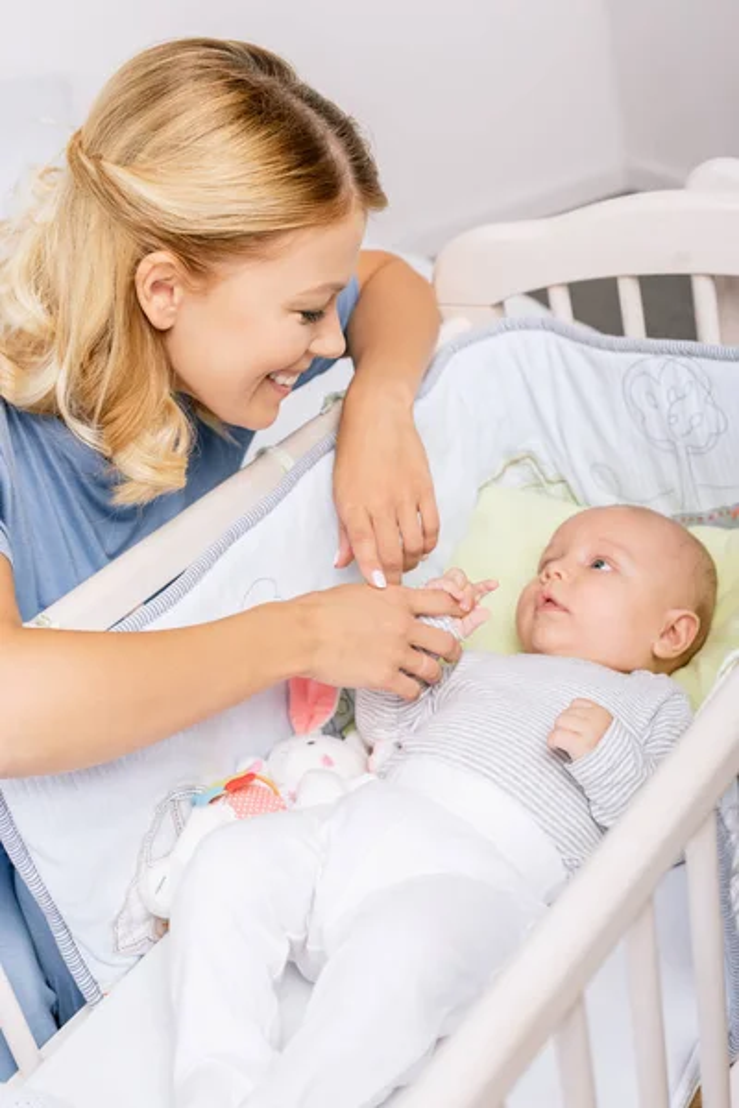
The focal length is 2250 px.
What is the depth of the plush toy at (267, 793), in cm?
132.4
